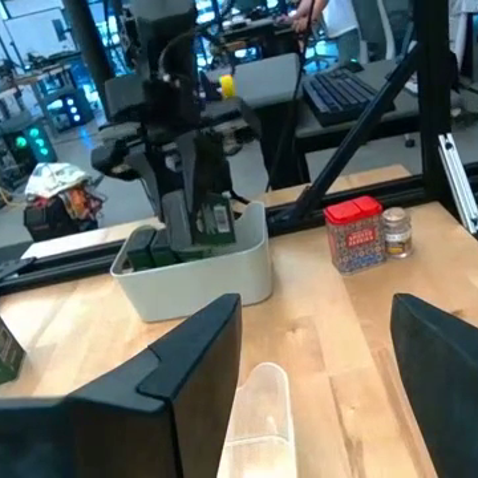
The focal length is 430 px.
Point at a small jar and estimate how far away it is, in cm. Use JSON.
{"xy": [397, 218], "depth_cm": 54.5}
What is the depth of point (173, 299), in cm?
52.8
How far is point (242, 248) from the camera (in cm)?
62.6
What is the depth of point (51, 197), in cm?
254.4
